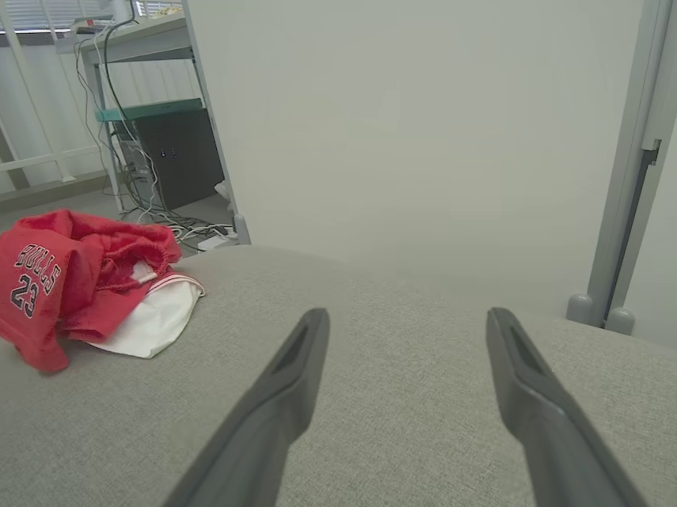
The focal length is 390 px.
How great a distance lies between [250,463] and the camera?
0.064m

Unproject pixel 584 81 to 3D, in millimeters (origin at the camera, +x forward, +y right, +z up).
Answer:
(518, 345, 245)

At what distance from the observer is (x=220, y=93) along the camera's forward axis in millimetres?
1087

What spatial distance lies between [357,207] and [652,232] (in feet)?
1.910

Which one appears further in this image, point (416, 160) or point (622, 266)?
point (416, 160)

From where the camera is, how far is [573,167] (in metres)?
0.563

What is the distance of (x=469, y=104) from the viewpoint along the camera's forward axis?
2.122 ft

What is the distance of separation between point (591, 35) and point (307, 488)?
625mm

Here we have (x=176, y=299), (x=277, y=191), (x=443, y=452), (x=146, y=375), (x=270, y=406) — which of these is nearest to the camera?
(x=270, y=406)

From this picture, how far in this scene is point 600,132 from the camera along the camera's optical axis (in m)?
0.522

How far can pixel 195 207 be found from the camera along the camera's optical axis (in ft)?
7.465

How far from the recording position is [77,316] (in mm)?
402

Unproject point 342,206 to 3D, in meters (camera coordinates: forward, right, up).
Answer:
(0.946, 0.011, 0.110)

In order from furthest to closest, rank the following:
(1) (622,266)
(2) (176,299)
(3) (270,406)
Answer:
(1) (622,266)
(2) (176,299)
(3) (270,406)

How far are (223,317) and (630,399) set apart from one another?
385mm

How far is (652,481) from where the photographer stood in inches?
7.54

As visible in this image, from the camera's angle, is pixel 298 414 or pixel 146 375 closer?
pixel 298 414

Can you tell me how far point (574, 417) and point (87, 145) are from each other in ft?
11.061

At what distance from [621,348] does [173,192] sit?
2286 millimetres

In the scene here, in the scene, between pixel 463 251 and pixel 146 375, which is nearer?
pixel 146 375

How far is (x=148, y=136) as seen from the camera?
6.892 feet

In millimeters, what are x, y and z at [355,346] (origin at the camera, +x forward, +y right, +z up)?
(354, 16, -86)

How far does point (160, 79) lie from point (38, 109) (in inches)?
34.57
